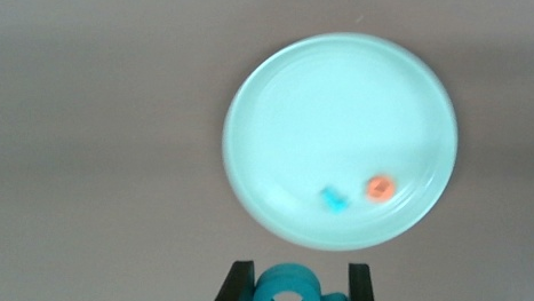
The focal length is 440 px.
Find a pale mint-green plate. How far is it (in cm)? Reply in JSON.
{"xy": [343, 109], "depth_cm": 39.1}
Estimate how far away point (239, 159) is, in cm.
39.4
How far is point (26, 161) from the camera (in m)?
0.418
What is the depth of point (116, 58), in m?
0.381
